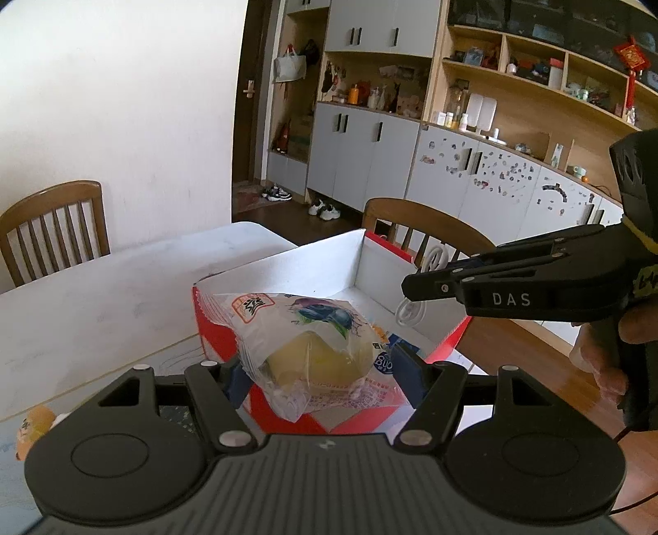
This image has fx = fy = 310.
Camera-to-spot at pixel (409, 257) range, in m? Return JSON. -> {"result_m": 0.42}
Between the spot at pixel (353, 379) and the spot at pixel (409, 257), what's the distance, in m? Return JSON. -> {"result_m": 0.32}
Would you say the spot at pixel (346, 201) or the spot at pixel (496, 243) is farther from the camera? Return JSON. -> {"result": "spot at pixel (346, 201)"}
Depth of the spot at pixel (415, 159) from the viewer, in m? Return JSON. -> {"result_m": 1.89}
Distance of the spot at pixel (210, 101) from camera < 2.4m? Return JSON. -> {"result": true}
Determine whether the spot at pixel (353, 379) or the spot at pixel (399, 44) is closer to the camera. Return JSON. -> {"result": "spot at pixel (353, 379)"}
Please determine how far apart the spot at pixel (415, 159) and the spot at pixel (346, 201) are. Report lengths in m. Return JSON. -> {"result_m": 0.73}
